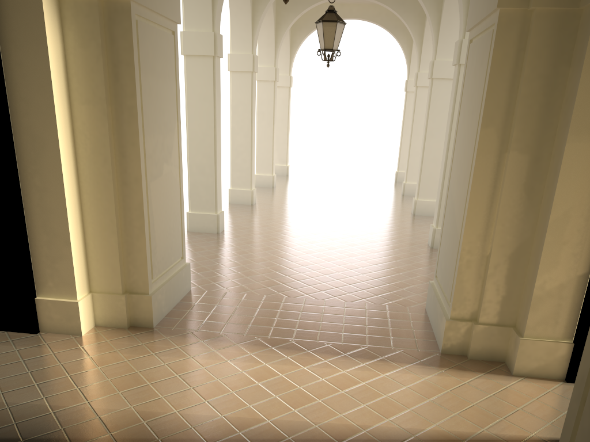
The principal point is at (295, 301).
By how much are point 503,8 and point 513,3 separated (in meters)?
0.09

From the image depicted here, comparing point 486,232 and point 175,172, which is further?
point 175,172

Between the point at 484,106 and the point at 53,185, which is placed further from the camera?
the point at 53,185

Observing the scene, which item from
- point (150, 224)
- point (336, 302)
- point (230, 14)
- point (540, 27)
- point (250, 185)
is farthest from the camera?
point (250, 185)

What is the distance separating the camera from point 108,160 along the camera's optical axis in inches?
219

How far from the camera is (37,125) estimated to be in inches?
206

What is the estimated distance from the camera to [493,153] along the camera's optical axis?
5.16m

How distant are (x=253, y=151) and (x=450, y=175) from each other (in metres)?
8.89

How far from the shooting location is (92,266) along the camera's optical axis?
603 cm

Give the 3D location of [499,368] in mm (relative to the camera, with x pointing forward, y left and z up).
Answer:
(5640, -2290, -746)

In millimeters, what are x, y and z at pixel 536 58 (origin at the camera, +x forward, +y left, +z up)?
(4738, -2270, 2279)

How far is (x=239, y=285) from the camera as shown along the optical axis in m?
7.95

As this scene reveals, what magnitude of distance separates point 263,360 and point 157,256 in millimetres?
1994

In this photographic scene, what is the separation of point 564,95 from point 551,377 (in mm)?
2863

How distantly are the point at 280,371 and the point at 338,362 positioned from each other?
69 centimetres

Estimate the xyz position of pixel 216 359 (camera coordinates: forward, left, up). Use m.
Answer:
(5.54, 0.86, -0.64)

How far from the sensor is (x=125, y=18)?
5137 mm

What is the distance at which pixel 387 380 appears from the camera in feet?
17.3

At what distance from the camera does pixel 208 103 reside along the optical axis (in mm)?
10290

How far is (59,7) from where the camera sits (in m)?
5.08

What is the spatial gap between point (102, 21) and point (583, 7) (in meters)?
4.58

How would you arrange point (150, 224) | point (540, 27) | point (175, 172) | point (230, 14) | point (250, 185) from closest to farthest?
point (540, 27) < point (150, 224) < point (175, 172) < point (230, 14) < point (250, 185)

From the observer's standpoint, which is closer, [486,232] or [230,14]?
[486,232]
